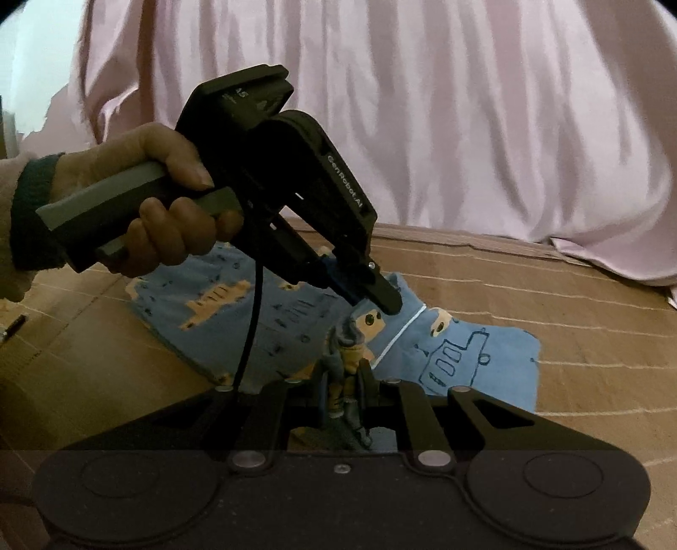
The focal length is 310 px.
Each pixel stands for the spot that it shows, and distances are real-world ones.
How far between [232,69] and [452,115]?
0.367 metres

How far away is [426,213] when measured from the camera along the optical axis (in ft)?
1.603

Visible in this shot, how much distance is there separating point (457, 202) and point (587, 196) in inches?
8.61

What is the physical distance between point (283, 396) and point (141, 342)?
262mm

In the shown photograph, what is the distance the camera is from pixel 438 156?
43.2 cm

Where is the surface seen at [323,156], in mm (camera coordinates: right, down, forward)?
(-12, -71, 158)

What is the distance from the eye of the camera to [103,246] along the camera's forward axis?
0.125 meters

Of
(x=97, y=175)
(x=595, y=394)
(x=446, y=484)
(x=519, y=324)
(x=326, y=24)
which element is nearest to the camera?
(x=446, y=484)

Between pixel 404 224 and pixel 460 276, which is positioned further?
pixel 404 224

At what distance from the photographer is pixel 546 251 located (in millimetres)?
420

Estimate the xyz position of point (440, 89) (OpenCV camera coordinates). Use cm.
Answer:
(13.7, -28.8, 37.0)

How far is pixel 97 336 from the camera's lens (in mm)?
265

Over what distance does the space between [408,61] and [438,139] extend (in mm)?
129

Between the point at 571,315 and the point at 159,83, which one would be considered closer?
the point at 571,315

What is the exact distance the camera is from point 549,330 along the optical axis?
0.916ft

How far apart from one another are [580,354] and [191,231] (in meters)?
0.345

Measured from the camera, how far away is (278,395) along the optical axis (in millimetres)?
81

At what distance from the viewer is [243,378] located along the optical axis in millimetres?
232

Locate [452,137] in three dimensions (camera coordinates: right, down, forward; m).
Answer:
(0.160, -0.226, 0.410)

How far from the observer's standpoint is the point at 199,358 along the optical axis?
0.248 meters

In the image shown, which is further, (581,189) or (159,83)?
(159,83)

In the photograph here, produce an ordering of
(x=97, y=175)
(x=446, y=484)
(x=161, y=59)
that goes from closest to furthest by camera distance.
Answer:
(x=446, y=484), (x=97, y=175), (x=161, y=59)

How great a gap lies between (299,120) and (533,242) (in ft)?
1.490
